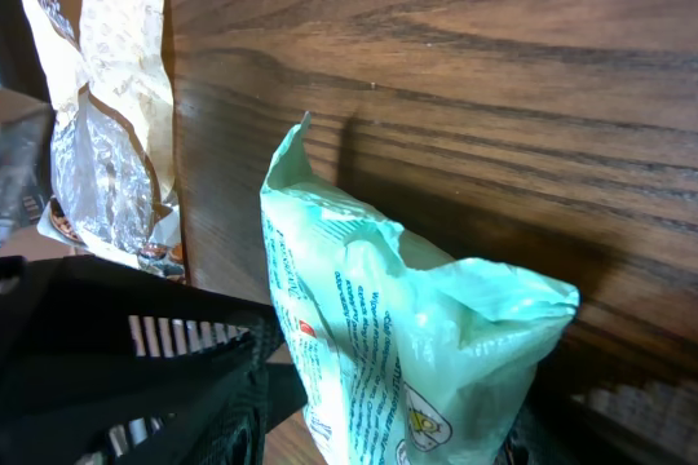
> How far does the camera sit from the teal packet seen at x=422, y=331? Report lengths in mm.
About 73 mm
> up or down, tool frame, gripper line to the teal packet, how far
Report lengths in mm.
Up by 25 mm
